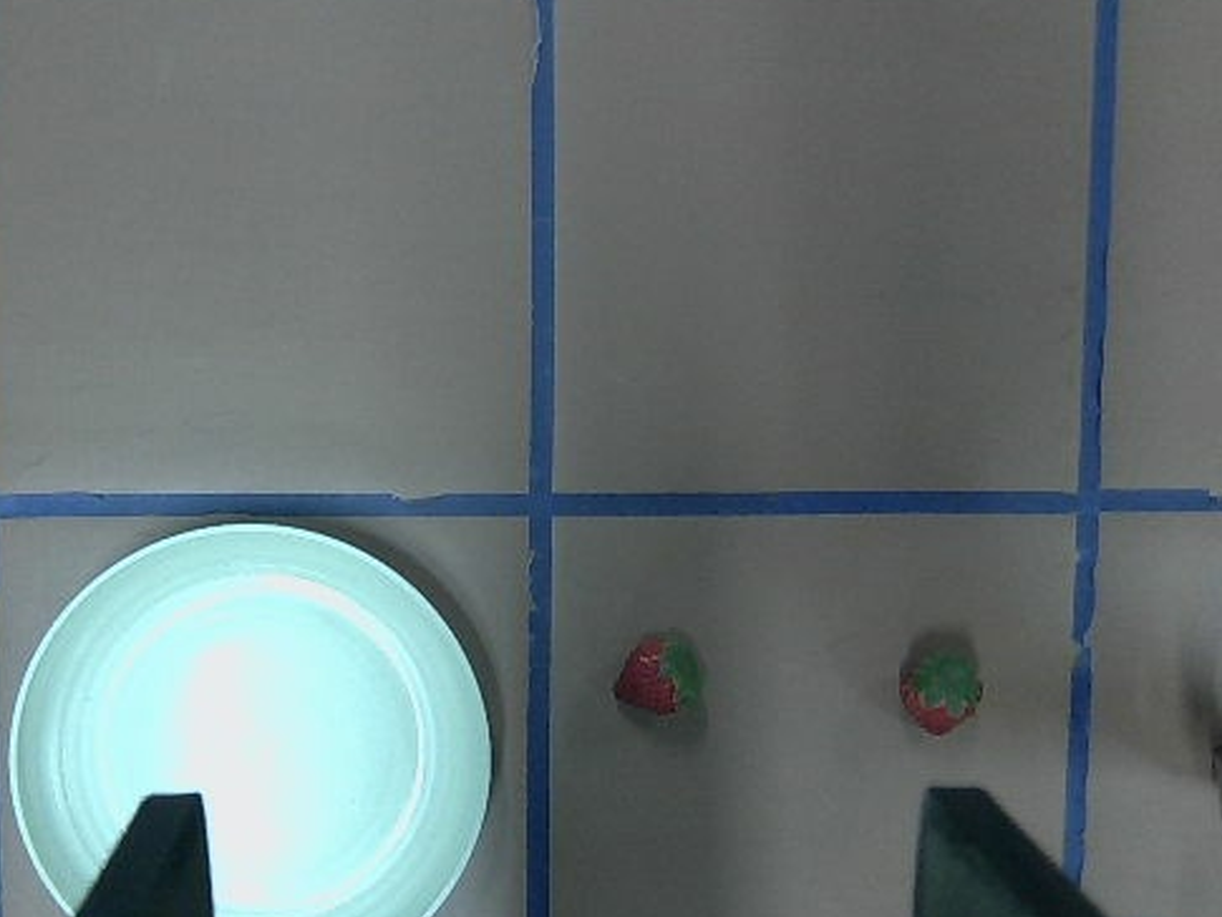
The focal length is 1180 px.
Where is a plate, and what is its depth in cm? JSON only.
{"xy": [263, 671], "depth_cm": 50.1}
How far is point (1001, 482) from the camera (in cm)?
51.3
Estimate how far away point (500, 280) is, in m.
0.50
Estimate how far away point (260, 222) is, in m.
0.50
